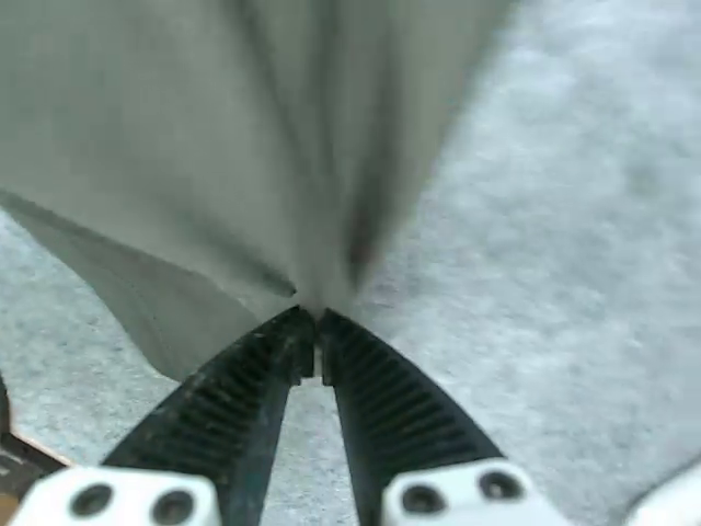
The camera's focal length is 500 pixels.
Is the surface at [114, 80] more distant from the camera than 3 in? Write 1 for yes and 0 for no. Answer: 1
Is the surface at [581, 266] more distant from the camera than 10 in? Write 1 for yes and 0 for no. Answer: 0
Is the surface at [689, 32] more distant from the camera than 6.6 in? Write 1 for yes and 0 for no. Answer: 0
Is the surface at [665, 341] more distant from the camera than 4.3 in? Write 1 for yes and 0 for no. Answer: 1
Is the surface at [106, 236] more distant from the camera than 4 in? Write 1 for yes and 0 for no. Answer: 1
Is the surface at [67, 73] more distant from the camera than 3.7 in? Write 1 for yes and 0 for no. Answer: 1
